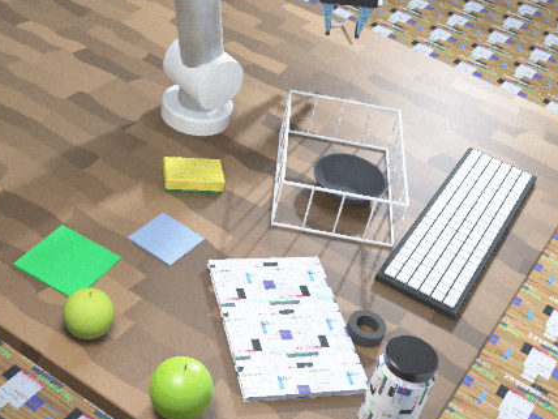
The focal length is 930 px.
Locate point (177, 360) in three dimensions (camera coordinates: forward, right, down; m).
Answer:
(1.120, -0.121, 0.181)

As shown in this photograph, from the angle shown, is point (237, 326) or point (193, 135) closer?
point (237, 326)

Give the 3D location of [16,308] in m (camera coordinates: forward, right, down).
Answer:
(1.222, -0.347, 0.131)

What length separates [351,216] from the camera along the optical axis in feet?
4.960

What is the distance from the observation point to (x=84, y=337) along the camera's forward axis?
118.4cm

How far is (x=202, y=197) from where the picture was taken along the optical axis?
1.474 meters

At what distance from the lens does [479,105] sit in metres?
1.864

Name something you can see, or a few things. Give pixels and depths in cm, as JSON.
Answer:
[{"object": "sponge", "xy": [192, 175], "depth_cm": 146.9}, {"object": "keyboard", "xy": [456, 232], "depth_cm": 150.3}, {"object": "jar", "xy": [398, 389], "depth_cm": 110.4}, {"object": "bowl", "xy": [350, 178], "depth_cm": 158.2}]

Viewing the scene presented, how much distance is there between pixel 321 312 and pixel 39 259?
402 millimetres

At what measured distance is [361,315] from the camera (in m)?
1.314

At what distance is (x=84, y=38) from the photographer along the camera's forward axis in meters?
1.777

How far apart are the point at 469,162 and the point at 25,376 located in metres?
1.248

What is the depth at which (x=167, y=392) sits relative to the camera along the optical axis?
3.591ft

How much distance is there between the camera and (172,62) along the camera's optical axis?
5.132 feet

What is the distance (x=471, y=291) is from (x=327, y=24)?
61.2cm

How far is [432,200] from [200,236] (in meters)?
0.412
